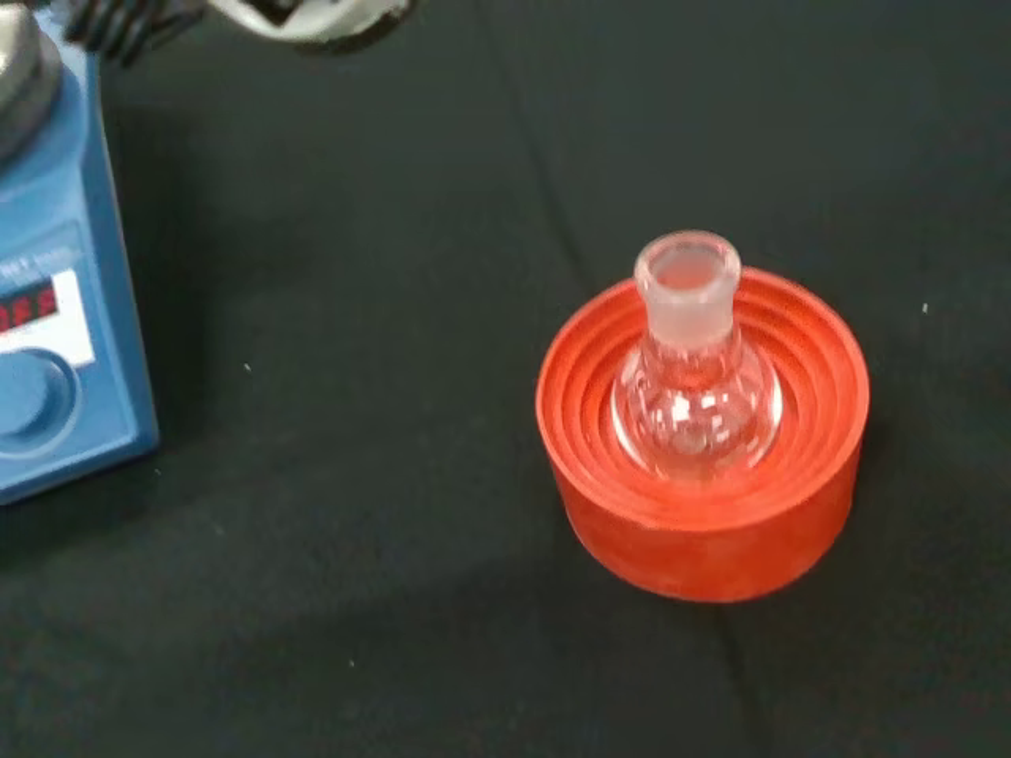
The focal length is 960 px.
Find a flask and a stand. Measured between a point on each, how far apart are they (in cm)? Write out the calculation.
Flask: at (694, 371), depth ~ 26.6 cm
Stand: at (703, 482), depth ~ 27.6 cm
Offset in the image plane ~ 3.2 cm
Depth offset = 27.6 - 26.6 = 1.0 cm
Distance = sqrt(offset in the image plane**2 + depth offset**2) = sqrt(3.2**2 + 1.0**2) = 3.4 cm
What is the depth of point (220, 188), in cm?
45.9
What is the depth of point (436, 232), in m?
0.413
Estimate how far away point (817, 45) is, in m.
0.439
